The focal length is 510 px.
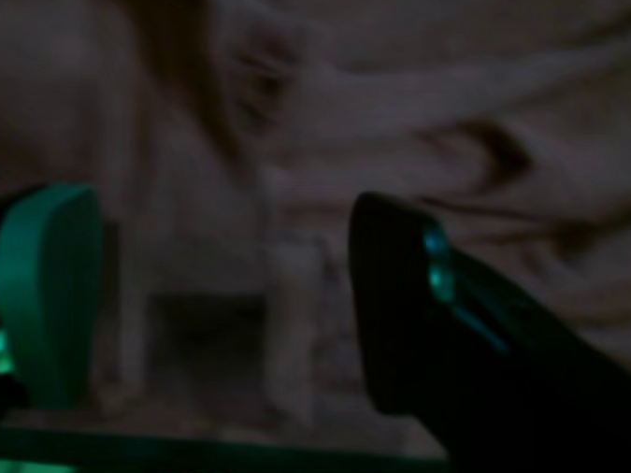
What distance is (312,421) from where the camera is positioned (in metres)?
0.17

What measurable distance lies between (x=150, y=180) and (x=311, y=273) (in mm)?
60

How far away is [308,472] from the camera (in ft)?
0.58

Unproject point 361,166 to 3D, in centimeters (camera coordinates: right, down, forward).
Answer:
(1.3, -2.1, 16.7)

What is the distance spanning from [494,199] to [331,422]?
0.09 meters

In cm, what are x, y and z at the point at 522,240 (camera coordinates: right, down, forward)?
(6.3, 0.2, 17.4)

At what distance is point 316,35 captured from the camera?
167 mm

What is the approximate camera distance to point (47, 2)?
15.5 cm

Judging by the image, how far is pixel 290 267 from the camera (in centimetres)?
16.4

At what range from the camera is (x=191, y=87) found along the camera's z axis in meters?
0.16

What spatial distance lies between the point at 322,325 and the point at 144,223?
0.218ft

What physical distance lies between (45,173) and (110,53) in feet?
0.14

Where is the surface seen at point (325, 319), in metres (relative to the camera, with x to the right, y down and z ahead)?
(0.003, 0.027, 0.166)

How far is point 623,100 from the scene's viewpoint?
179 mm

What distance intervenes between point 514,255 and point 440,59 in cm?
6.5

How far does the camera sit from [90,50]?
0.516 ft

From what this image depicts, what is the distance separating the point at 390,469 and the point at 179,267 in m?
0.10

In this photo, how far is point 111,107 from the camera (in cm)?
15.8
